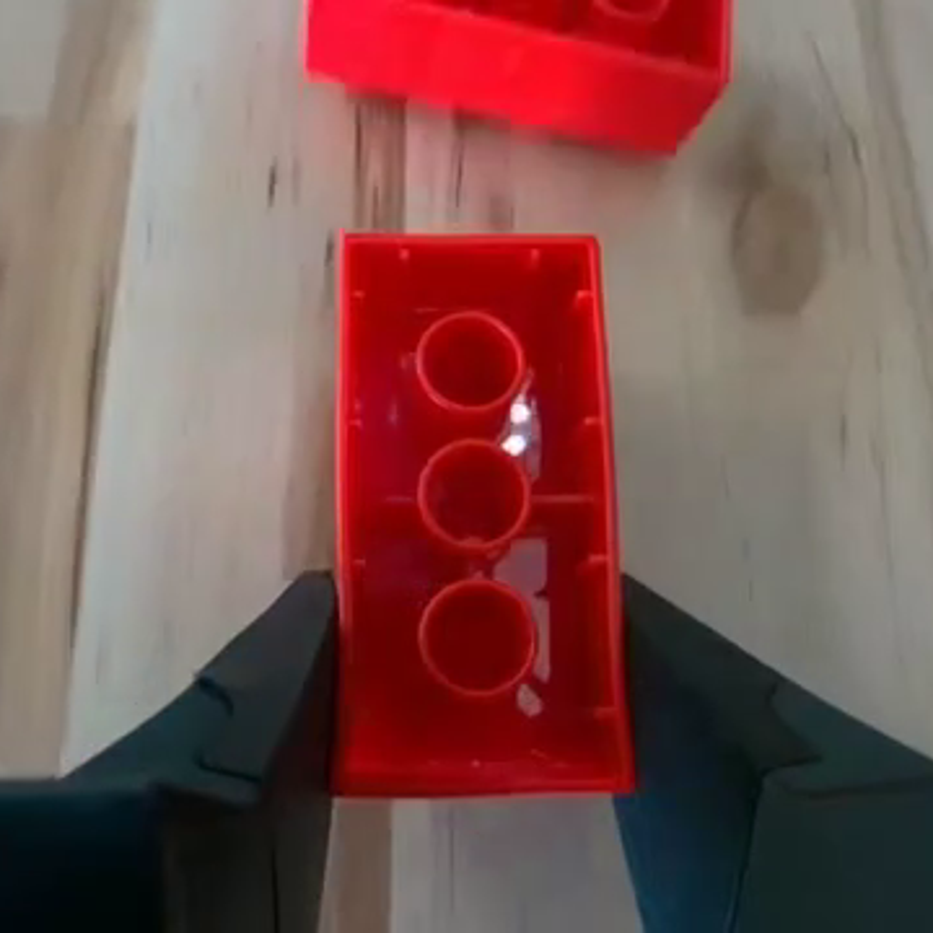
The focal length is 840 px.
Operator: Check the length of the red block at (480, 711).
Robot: approximately 61 millimeters
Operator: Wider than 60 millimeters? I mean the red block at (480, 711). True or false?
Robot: false
